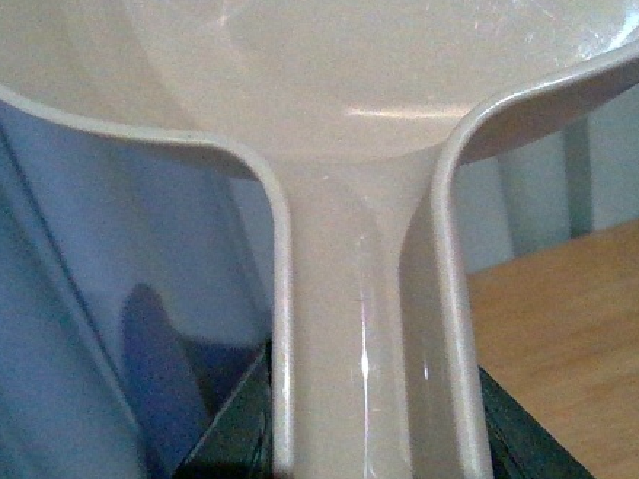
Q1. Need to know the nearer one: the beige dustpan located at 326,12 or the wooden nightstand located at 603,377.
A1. the beige dustpan

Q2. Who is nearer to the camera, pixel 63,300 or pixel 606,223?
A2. pixel 63,300

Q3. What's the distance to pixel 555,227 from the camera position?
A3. 67.3 centimetres

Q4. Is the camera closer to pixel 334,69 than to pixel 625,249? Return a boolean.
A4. true

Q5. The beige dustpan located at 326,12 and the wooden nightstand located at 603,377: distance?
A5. 43.2 centimetres

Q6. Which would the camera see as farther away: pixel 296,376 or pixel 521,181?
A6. pixel 521,181

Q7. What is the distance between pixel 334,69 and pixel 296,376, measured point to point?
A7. 11.9 centimetres

